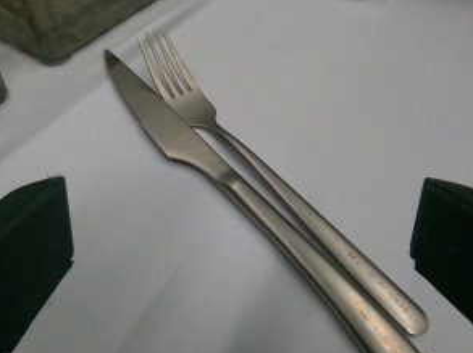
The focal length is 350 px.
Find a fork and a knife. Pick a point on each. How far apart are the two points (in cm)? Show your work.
Fork: pixel (178, 87), depth ≈ 20.9 cm
Knife: pixel (381, 342), depth ≈ 12.8 cm
Difference across the image ≈ 13.9 cm
Depth difference = 20.9 − 12.8 = 8.1 cm
Straight-line distance = √(difference across the image² + depth difference²) = √(13.9² + 8.1²) = 16.1 cm
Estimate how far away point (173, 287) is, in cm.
13.8
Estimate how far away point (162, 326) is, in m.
0.129
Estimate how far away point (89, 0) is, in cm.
20.8
